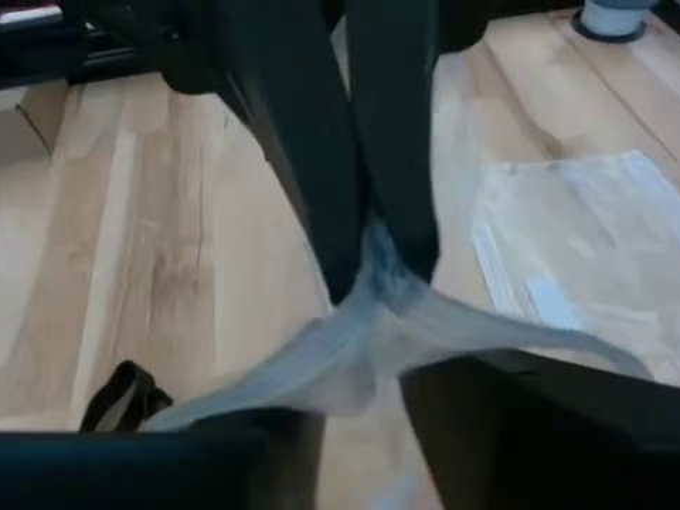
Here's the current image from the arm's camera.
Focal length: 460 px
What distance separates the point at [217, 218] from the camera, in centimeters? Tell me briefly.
The point at [217, 218] appears at a camera distance of 34.0 centimeters.
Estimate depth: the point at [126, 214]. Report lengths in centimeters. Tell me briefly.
Measured from the camera, the point at [126, 214] is 34.7 centimeters away.
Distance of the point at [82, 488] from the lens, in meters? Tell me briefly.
The distance from the camera to the point at [82, 488] is 0.034 meters.
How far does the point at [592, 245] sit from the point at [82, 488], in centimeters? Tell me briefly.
Between the point at [82, 488] and the point at [592, 245], the distance is 33.7 centimeters.
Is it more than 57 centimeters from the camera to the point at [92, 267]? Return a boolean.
False
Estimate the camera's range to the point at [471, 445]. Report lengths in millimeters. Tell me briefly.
The range from the camera to the point at [471, 445] is 68 millimeters.
